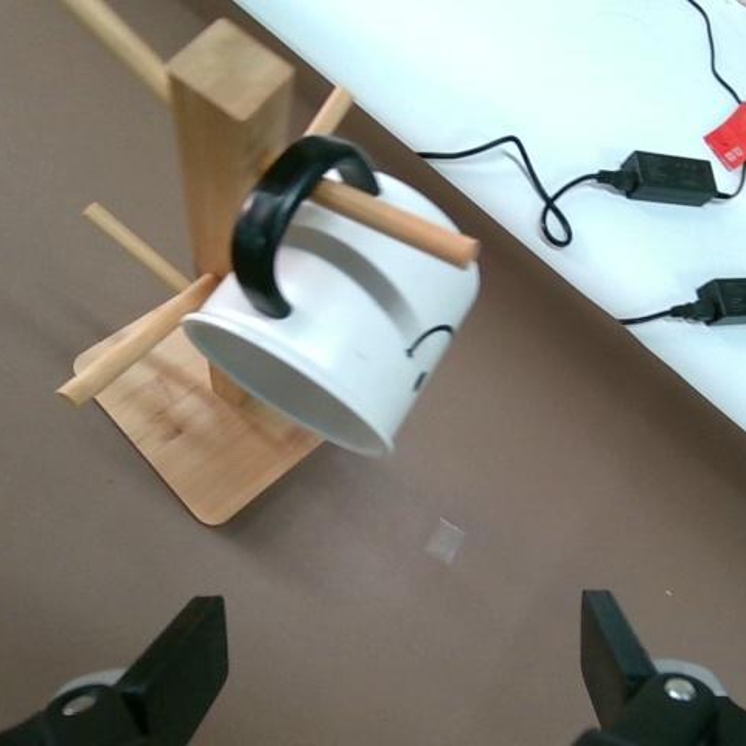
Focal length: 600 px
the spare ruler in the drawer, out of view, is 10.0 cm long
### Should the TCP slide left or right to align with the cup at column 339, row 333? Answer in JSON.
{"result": "left"}

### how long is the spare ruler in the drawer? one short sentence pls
The spare ruler is 10.0 cm long.

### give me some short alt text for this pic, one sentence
A white mug with a dark handle hangs from a wooden peg stand, with a gripper's black fingers in the foreground.

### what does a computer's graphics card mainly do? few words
renders images for the display

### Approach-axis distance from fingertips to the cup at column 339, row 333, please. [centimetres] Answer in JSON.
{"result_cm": 4.9}

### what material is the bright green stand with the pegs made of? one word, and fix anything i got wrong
wood (natural-coloured, not green)

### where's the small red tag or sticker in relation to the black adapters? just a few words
next to the upper one

